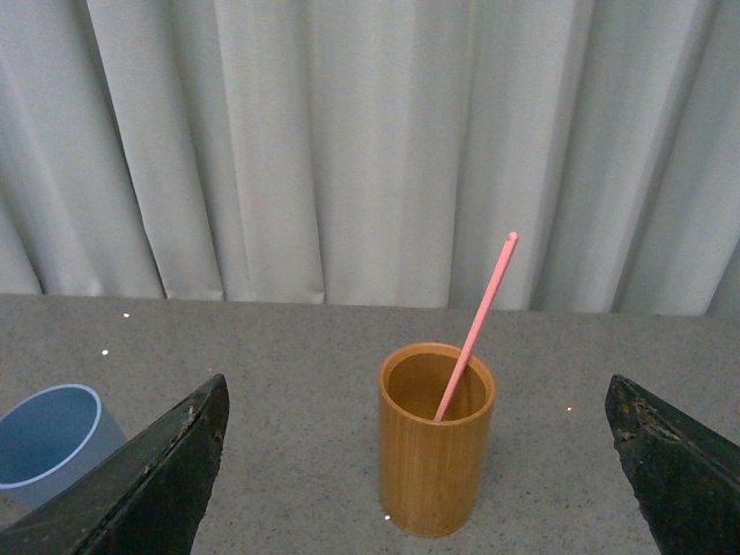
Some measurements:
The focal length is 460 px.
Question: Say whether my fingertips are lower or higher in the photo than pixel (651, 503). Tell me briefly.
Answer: In the photo, the fingertips appear higher than pixel (651, 503).

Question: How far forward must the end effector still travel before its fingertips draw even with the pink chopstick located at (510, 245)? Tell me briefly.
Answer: The pink chopstick located at (510, 245): 215 millimeters.

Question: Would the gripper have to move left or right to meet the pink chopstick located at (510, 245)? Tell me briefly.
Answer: Going by the photo, right.

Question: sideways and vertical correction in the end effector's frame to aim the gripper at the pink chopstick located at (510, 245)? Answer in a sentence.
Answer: Move 89 millimeters to the right and 68 millimeters down.

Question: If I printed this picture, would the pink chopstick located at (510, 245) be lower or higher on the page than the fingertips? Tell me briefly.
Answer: In the picture, the pink chopstick located at (510, 245) appears higher than the fingertips.

